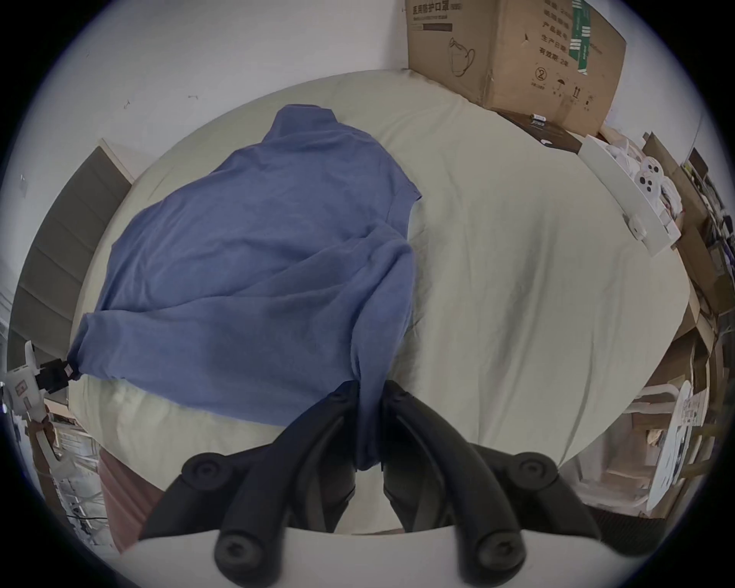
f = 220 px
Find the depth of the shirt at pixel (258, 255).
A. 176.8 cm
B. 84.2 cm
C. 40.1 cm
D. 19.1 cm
D

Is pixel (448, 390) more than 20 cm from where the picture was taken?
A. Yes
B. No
B

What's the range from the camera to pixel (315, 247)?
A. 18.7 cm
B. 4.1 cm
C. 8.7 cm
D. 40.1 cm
A

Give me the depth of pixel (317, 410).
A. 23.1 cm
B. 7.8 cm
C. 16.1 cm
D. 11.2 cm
B

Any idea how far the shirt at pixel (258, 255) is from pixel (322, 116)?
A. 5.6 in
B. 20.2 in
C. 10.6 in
C

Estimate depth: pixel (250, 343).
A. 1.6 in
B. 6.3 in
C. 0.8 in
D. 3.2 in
B

